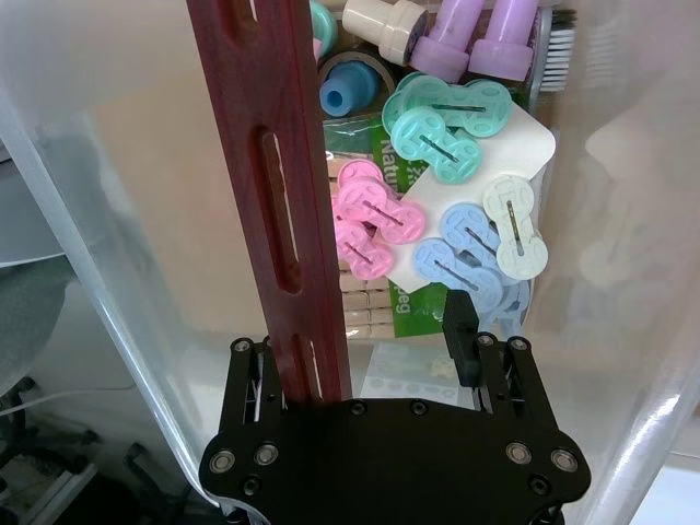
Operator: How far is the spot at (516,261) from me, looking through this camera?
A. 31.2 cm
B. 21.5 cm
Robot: B.
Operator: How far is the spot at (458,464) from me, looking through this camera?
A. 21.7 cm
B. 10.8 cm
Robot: B.
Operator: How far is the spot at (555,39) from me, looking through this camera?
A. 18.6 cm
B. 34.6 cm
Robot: A.
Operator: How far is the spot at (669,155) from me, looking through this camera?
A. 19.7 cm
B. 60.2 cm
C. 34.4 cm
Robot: A.
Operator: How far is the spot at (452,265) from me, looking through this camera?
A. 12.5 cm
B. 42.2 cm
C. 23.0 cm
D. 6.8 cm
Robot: C.
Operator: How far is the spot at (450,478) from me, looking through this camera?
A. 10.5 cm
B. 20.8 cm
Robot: A.
